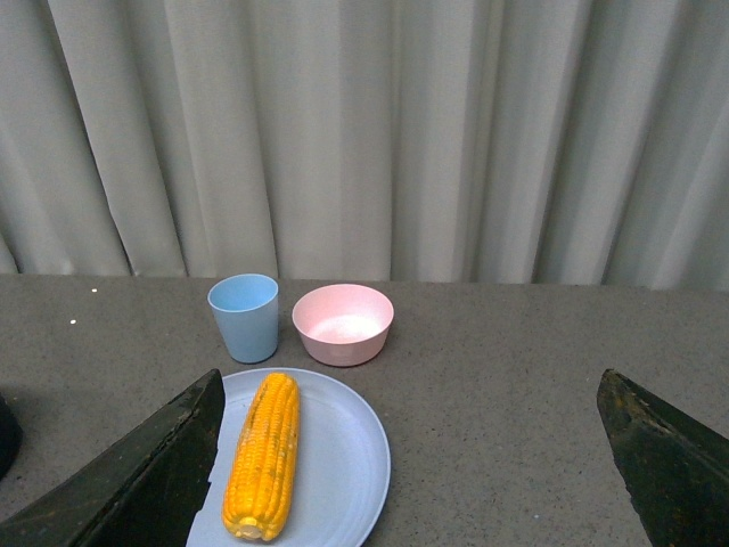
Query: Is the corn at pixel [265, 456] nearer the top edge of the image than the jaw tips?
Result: No.
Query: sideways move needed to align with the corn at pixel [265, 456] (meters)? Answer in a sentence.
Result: Relative to the jaws, the side-to-side position of the corn at pixel [265, 456] is 0.086 meters to the left.
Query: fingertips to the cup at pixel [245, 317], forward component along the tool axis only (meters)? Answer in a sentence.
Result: The gripper's remaining advance to be level with the cup at pixel [245, 317] is 0.321 meters.
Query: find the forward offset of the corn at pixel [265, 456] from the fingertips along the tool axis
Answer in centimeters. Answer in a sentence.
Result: The fingertips would draw level with the corn at pixel [265, 456] after a forward move of 16.1 centimeters.
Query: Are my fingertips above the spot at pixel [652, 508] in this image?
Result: Yes.
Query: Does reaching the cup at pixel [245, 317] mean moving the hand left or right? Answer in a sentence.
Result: To grasp the cup at pixel [245, 317], the jaws have to slide left.
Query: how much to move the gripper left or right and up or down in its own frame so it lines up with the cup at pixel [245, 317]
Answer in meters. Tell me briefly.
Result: Go 0.136 meters to the left and 0.207 meters down.
